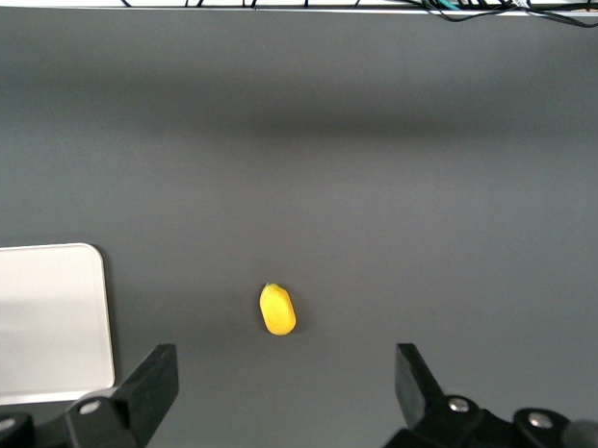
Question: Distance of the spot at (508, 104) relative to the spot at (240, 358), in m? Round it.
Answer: 0.59 m

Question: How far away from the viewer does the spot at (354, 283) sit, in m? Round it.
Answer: 0.62 m

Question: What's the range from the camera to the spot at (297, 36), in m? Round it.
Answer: 0.58 m

